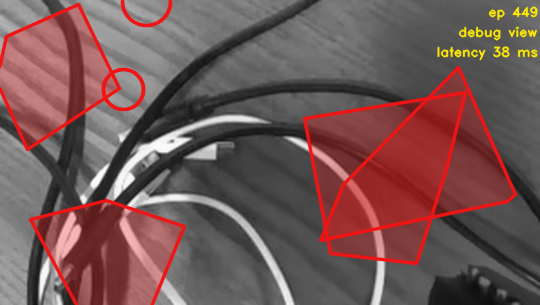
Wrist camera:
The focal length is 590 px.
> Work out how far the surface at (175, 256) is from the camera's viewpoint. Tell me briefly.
Depth: 22.6 centimeters.
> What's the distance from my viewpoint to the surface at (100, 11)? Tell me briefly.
The depth is 25.0 centimeters.
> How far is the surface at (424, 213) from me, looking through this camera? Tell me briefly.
It's roughly 23.6 centimeters from the lens.
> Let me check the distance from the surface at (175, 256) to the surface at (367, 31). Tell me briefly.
Roughly 12.2 centimeters.
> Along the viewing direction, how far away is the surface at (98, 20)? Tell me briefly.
Depth: 24.9 centimeters.
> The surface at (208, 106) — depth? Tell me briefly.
It's about 23.7 centimeters away.
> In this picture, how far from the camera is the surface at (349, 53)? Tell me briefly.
I'd estimate 25.2 centimeters.
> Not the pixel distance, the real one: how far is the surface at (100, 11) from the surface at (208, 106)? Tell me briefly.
~6.8 centimeters
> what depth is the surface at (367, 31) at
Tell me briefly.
I'd say 25.5 centimeters.
